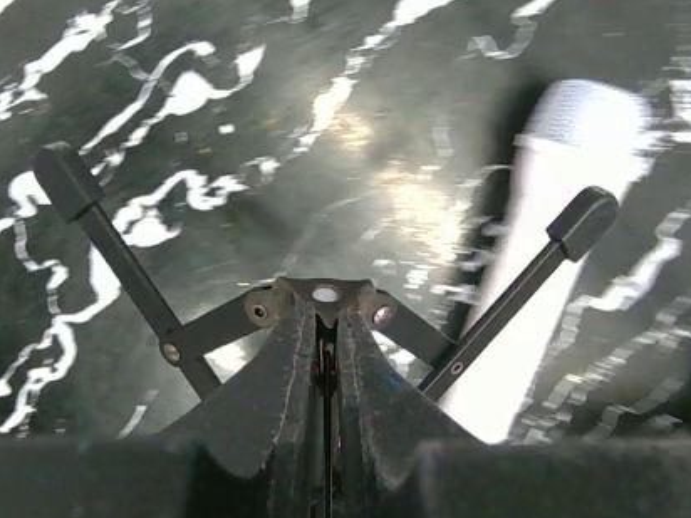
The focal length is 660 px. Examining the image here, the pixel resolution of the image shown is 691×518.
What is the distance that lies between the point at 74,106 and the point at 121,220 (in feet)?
0.17

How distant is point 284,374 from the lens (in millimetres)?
102

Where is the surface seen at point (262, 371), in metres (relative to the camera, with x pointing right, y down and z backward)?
(-0.013, 0.017, -0.102)

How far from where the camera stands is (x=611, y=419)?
358 mm

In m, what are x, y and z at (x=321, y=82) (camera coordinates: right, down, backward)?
(-0.011, -0.077, -0.286)

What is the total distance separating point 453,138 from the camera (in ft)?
1.00

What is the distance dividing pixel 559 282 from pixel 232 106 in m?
0.16

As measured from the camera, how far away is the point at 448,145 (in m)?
0.30

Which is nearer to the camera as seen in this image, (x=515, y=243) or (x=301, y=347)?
(x=301, y=347)

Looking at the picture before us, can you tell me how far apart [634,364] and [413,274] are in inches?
5.37

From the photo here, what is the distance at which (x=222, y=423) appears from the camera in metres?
0.08

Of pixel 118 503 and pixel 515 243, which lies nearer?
pixel 118 503

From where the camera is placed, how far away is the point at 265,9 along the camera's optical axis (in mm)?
275

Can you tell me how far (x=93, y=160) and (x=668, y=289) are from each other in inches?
11.45

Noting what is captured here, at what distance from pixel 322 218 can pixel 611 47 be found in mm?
158

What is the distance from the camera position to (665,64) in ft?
1.03

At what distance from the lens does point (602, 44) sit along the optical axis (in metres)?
0.31

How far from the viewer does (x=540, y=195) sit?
0.924 feet

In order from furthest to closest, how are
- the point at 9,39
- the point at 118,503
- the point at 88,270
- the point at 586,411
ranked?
1. the point at 586,411
2. the point at 88,270
3. the point at 9,39
4. the point at 118,503

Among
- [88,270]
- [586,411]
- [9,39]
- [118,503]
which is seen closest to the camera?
[118,503]

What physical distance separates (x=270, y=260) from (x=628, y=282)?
0.18 m

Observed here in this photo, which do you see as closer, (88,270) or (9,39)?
(9,39)

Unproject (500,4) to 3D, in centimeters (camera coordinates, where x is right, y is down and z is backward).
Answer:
(7.0, -11.5, -29.3)
